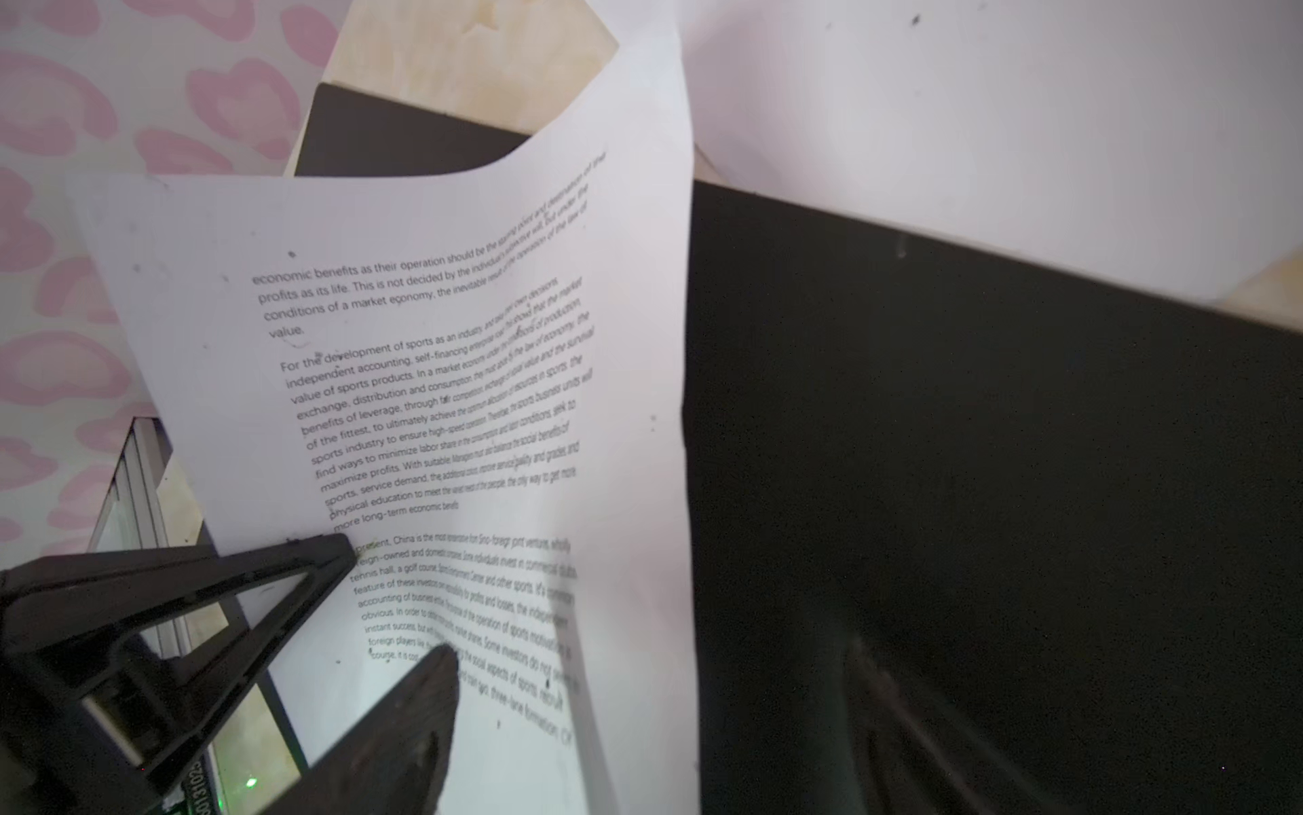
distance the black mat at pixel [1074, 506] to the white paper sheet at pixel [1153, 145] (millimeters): 71
